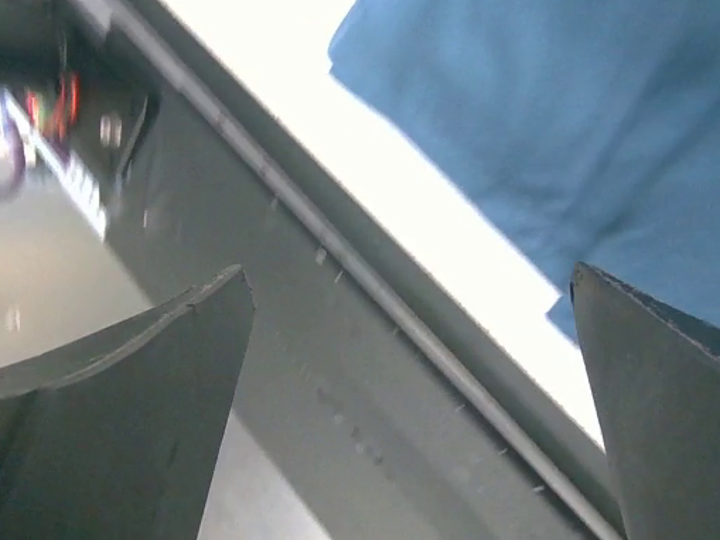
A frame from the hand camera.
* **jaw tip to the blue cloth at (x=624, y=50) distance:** 4.3 inches.
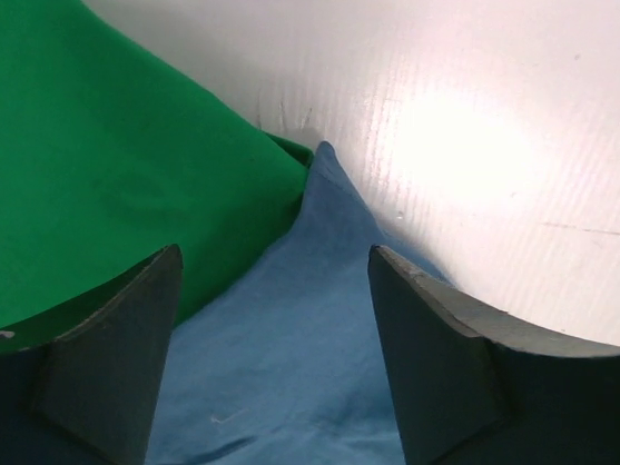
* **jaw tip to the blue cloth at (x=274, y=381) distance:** 4.0 inches.
